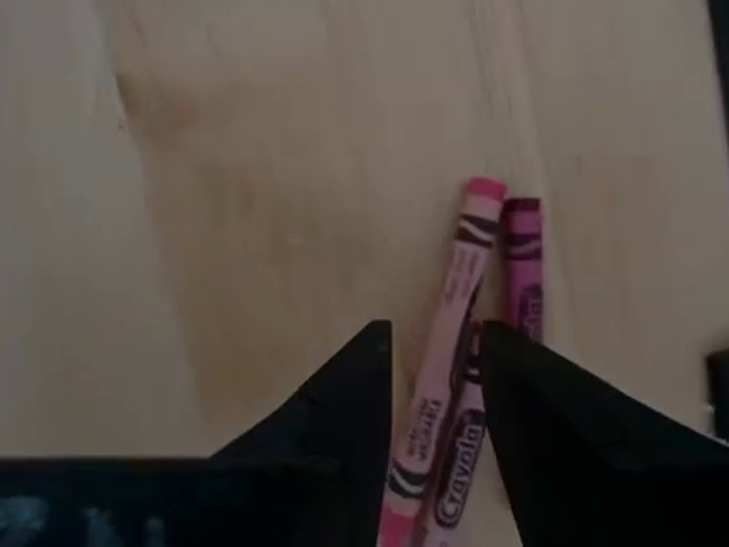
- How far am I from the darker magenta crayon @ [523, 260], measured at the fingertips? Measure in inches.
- Around 1.4 in.
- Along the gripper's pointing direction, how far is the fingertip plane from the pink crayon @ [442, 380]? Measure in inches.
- Around 0.5 in.
